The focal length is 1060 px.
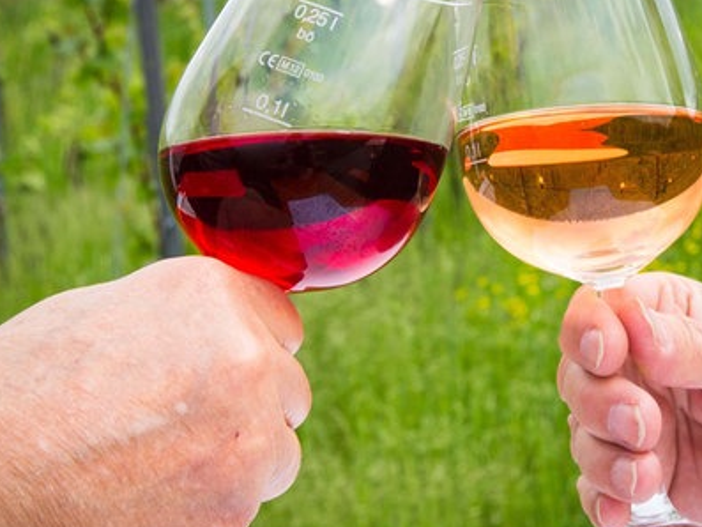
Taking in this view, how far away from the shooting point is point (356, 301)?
303 centimetres

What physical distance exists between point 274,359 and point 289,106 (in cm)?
16

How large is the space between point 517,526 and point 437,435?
1.03ft

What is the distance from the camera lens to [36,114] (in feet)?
14.9

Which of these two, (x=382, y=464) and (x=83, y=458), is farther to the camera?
(x=382, y=464)

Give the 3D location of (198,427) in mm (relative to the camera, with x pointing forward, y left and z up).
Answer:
(663, 93, -100)

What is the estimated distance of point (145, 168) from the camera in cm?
259

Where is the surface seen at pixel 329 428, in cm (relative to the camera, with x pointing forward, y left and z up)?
(284, 6, -44)

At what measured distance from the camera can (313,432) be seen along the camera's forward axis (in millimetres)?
2817

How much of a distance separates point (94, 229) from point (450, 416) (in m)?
1.62

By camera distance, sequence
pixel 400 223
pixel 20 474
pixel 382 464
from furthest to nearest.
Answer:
pixel 382 464, pixel 400 223, pixel 20 474

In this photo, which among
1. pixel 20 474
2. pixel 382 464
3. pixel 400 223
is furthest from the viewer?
pixel 382 464

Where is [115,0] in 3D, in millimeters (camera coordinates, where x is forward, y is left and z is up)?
(2559, 553, 621)

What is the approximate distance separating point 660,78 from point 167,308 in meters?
0.39

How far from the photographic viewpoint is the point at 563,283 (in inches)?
116

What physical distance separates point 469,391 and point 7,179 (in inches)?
84.1

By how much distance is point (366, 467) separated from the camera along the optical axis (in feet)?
8.89

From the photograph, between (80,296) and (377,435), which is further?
(377,435)

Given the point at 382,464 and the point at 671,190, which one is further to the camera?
the point at 382,464

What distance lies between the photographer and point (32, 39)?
4.75m

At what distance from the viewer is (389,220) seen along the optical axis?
0.71m

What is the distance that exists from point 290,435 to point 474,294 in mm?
2279

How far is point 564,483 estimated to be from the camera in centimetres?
259
